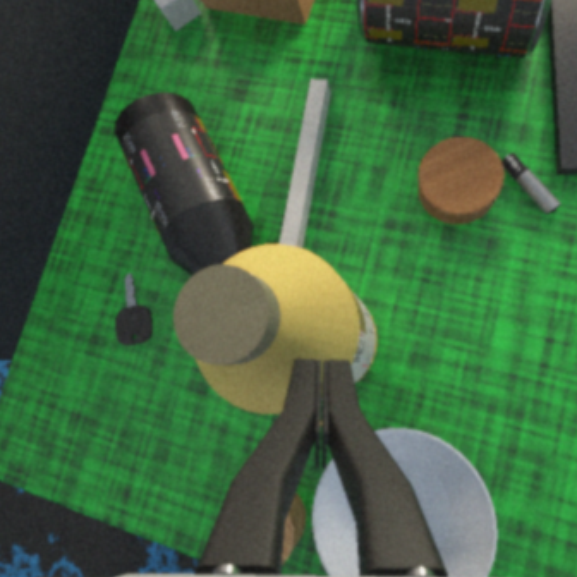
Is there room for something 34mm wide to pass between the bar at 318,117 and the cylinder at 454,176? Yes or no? Yes
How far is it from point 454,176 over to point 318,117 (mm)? Around 100mm
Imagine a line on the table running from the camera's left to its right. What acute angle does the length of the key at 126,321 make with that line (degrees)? Around 81°
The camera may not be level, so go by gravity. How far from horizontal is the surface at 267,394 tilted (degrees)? Around 58°
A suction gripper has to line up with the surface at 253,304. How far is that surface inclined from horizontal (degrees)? Around 0°
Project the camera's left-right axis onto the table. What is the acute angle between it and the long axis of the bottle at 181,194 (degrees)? Around 63°
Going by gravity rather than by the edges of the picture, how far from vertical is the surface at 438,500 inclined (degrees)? Around 89°
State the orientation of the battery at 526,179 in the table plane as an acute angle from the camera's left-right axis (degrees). Around 56°
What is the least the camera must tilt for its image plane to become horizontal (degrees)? Around 17°
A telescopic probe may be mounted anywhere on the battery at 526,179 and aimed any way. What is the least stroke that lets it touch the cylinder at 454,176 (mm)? Around 4mm
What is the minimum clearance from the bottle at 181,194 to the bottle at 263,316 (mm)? Around 10mm
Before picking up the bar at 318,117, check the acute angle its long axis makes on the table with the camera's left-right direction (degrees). Around 79°
